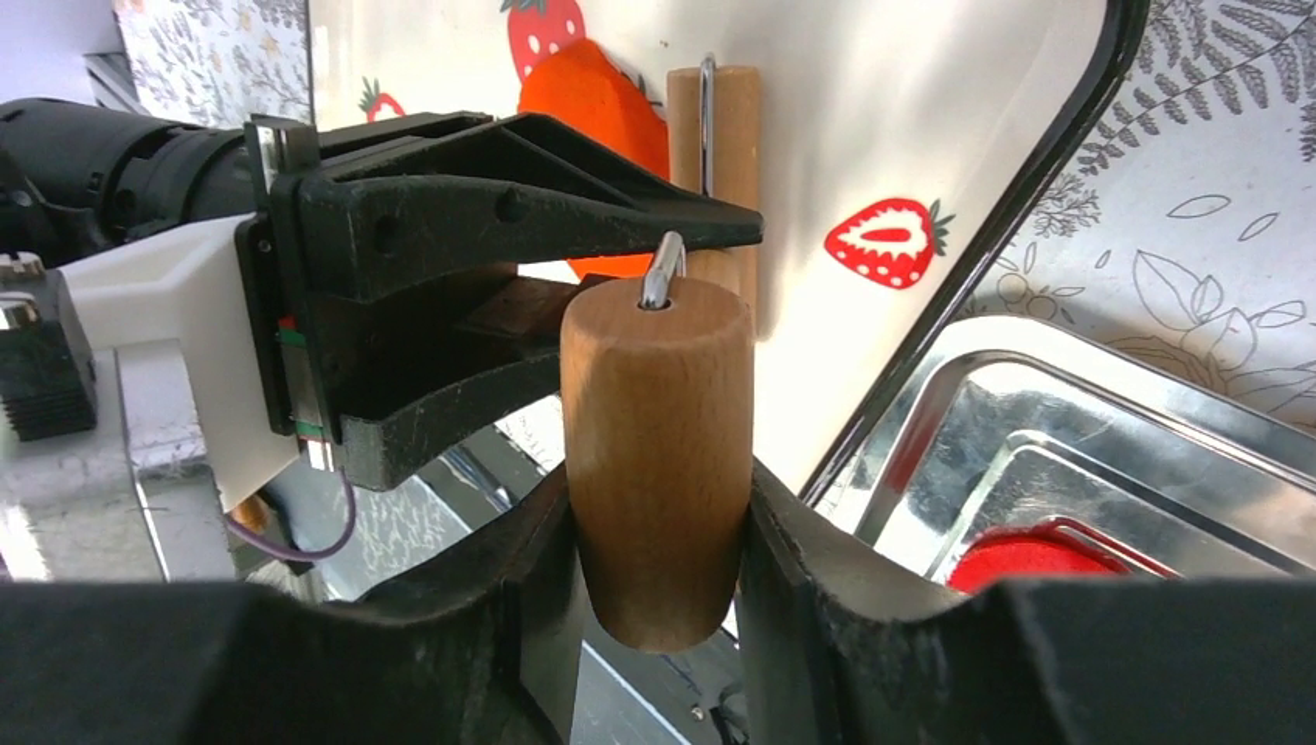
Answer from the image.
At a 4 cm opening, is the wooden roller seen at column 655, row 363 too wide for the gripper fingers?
Nope.
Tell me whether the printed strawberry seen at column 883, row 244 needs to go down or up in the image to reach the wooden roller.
Down.
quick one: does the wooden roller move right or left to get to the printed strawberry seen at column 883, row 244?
Right.
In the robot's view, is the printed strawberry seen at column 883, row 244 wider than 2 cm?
Yep.
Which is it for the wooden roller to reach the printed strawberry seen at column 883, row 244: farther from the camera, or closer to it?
Farther.
